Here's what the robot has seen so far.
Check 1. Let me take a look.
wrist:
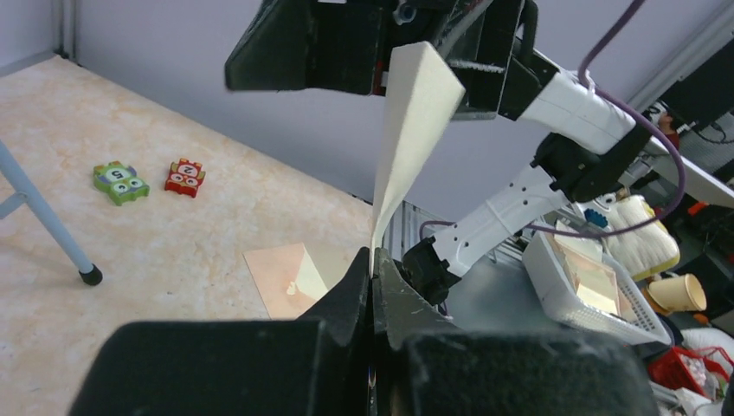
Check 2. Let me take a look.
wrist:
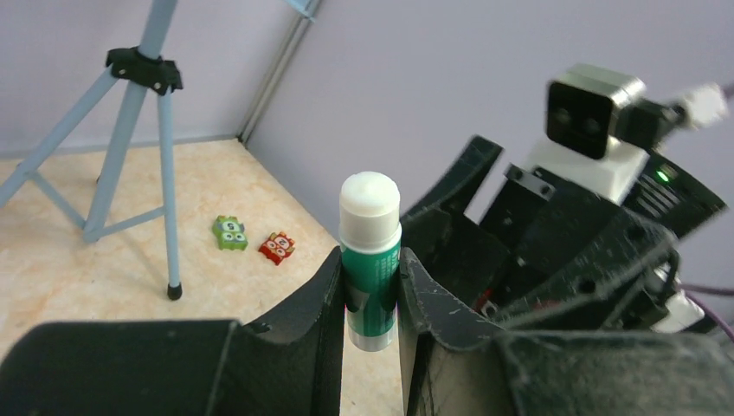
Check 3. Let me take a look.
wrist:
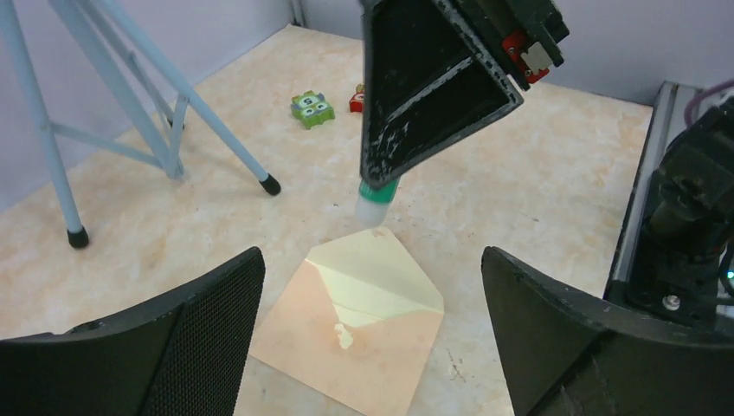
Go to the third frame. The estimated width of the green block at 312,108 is 5.8 centimeters.
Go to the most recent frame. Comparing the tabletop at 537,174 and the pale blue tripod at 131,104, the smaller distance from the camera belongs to the pale blue tripod.
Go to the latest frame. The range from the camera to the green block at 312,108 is 57.2 centimeters.
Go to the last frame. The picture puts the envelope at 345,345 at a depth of 35.1 centimeters.
